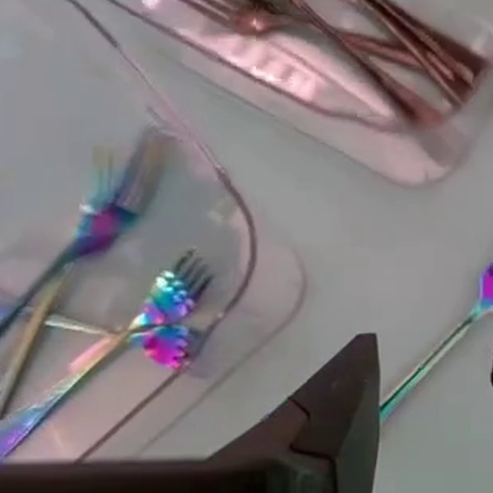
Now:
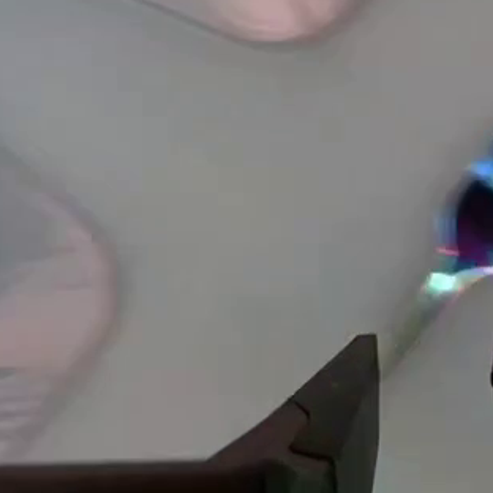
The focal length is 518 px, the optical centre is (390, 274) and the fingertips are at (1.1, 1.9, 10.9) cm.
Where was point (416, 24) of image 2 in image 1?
[480, 185]
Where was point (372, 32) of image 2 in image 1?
[458, 186]
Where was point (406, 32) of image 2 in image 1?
[475, 188]
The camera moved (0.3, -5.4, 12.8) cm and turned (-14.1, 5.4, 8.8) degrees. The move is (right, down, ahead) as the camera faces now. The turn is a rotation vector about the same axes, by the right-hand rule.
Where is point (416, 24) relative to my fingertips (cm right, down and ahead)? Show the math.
Match in image 1: (480, 185)
Lens distortion: small, but the shift is too small to rely on once the turn is undone
Depth ≈ 14.5 cm
Right of the camera = (x − centre x) × depth / focal length = (416 − 390) × 14.5 / 518 = 0.7 cm
Down from the camera = (y − centre y) × depth / focal length = (24 − 274) × 14.5 / 518 = -7.0 cm
From the fingertips = (right, down, depth) − fingertips = (0.7, -7.0, 14.5) − (1.1, 1.9, 10.9) = (-0.4, -8.9, 3.6) cm
Between the fingers? no
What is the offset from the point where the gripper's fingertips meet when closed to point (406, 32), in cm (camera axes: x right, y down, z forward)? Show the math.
Match in image 1: (475, 188)
Lens distortion: small, but the shift is too small to rely on once the turn is undone
Depth ≈ 14.6 cm
Right of the camera = (x − centre x) × depth / focal length = (406 − 390) × 14.6 / 518 = 0.5 cm
Down from the camera = (y − centre y) × depth / focal length = (32 − 274) × 14.6 / 518 = -6.8 cm
From the fingertips = (right, down, depth) − fingertips = (0.5, -6.8, 14.6) − (1.1, 1.9, 10.9) = (-0.6, -8.7, 3.7) cm
Between the fingers? no
